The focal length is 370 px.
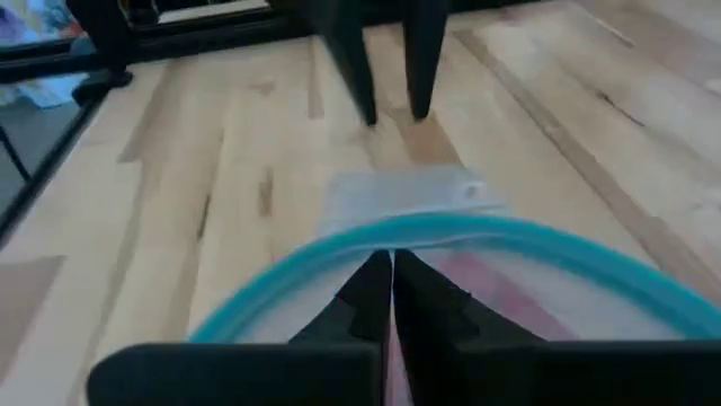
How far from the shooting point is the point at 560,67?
0.33 meters

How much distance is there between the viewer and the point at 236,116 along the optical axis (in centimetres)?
33.1

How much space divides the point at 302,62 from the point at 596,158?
0.29m

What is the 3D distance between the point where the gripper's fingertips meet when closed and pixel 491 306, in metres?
0.09

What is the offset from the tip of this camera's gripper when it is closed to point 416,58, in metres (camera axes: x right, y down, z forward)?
(0.009, -0.069, 0.018)

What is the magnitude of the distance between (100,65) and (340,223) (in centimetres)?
38.2

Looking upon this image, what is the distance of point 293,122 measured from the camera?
31.6 centimetres

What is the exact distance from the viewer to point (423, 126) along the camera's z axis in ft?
0.95

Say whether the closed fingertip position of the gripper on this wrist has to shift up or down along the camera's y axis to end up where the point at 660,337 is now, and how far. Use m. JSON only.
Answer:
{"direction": "down", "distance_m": 0.041}

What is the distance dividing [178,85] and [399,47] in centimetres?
24.1

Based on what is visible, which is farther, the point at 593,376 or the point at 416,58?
the point at 416,58

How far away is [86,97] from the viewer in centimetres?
38.9

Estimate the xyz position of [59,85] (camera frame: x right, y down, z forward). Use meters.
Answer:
(-0.342, -0.137, 0.414)

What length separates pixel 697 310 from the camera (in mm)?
167

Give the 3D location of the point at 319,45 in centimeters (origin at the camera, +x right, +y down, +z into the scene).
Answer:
(-4.6, -18.4, 42.3)

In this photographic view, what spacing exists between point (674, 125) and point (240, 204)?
1.025 ft

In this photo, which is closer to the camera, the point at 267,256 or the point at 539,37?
the point at 267,256

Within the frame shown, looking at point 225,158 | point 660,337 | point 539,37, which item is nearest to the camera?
point 660,337

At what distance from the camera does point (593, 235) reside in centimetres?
20.2

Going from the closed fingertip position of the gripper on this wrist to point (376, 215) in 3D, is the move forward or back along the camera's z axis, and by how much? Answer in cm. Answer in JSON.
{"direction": "forward", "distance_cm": 12.2}

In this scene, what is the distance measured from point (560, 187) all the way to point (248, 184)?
209mm

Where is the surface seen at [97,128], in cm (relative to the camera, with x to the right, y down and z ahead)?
(-24.7, -7.3, 34.3)

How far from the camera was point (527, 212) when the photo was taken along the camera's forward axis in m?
0.22

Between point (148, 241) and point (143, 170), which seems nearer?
point (148, 241)

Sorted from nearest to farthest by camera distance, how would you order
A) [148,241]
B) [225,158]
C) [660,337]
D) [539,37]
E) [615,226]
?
[660,337] < [615,226] < [148,241] < [225,158] < [539,37]

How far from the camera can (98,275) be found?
21.9 cm

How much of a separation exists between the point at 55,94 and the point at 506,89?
0.47 meters
